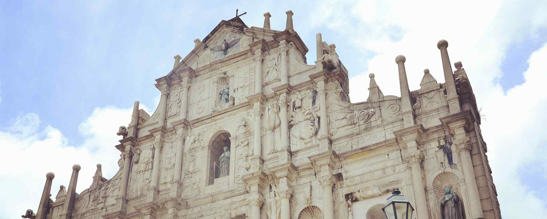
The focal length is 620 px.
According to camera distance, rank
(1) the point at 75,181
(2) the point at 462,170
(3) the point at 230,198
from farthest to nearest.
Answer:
(1) the point at 75,181 → (3) the point at 230,198 → (2) the point at 462,170

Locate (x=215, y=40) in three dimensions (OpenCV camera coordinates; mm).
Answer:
(-1954, -2340, 20922)

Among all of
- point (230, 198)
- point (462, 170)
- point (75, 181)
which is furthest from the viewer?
point (75, 181)

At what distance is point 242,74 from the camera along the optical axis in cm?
1928

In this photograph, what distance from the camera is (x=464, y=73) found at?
1545 centimetres

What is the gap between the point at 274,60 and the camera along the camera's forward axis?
18.9 metres

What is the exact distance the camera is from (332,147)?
15.8 metres

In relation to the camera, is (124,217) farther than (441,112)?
Yes

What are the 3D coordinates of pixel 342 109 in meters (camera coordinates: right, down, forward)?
(1.85, 0.00, 16.45)

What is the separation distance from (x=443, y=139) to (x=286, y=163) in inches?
154

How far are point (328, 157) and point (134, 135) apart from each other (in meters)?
7.45

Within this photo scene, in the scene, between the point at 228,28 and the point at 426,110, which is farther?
the point at 228,28

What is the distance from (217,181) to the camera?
17312 millimetres

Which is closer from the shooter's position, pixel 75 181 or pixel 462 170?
pixel 462 170

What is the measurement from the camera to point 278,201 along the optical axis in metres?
15.5

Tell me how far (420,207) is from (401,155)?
1.65 m

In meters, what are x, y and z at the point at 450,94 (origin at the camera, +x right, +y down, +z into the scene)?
(4.24, -0.35, 14.78)

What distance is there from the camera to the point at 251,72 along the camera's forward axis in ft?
62.5

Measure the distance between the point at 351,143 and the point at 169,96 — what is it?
24.2 feet

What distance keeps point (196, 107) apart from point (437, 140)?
8.09 meters

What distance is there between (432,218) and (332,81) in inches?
207

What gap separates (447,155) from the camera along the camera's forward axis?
14164 millimetres

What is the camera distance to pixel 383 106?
51.9 ft
